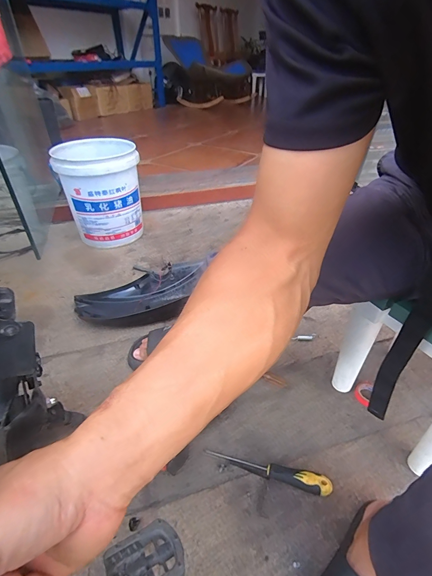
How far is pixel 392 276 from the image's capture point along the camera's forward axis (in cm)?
41.8

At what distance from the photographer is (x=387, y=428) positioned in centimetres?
62.3

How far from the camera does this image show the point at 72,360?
0.75 metres

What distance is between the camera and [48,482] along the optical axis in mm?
161

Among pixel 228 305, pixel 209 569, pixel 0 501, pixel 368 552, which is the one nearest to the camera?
pixel 0 501

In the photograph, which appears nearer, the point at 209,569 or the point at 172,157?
the point at 209,569

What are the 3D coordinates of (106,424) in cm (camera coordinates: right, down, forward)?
(-6.7, 8.4, 18.6)

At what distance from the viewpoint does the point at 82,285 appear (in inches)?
38.41

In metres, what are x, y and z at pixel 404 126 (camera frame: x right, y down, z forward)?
(0.129, -0.111, 0.214)

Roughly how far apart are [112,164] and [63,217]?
1.419 ft

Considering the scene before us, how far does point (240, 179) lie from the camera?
1.52 metres

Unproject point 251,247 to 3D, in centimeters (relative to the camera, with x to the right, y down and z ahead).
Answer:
(2.9, -3.4, 25.8)

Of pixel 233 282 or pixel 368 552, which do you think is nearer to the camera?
pixel 233 282

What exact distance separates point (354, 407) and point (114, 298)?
0.69 metres

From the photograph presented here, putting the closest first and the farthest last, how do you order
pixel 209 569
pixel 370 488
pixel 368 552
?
pixel 368 552 → pixel 209 569 → pixel 370 488

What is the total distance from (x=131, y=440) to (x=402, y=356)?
17.25 inches

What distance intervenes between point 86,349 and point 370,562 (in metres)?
0.69

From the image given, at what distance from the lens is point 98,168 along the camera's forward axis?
97.4 cm

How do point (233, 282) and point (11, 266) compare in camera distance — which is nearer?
point (233, 282)

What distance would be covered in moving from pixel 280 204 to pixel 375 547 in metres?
0.44

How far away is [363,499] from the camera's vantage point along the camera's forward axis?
523 millimetres

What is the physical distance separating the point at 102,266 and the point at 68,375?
46.1 cm

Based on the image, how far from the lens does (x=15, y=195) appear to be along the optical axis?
1169 millimetres
